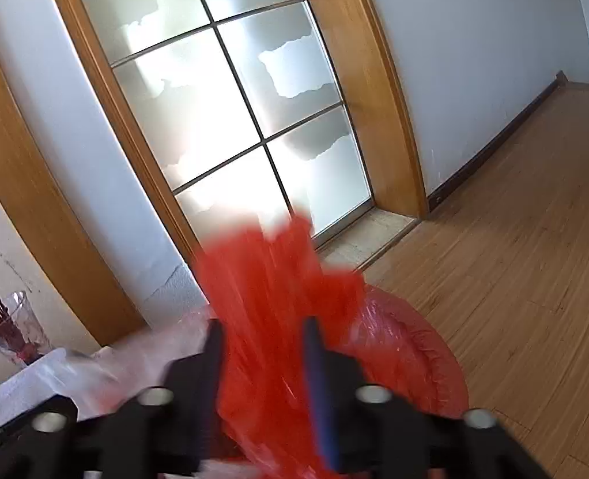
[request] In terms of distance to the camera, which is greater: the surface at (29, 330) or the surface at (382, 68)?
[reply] The surface at (382, 68)
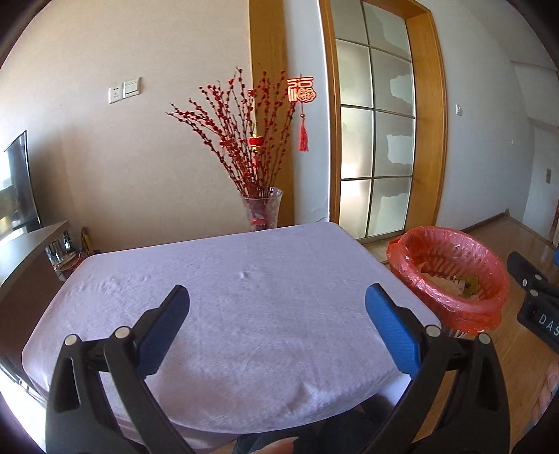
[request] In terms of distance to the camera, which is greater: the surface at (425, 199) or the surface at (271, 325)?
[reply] The surface at (425, 199)
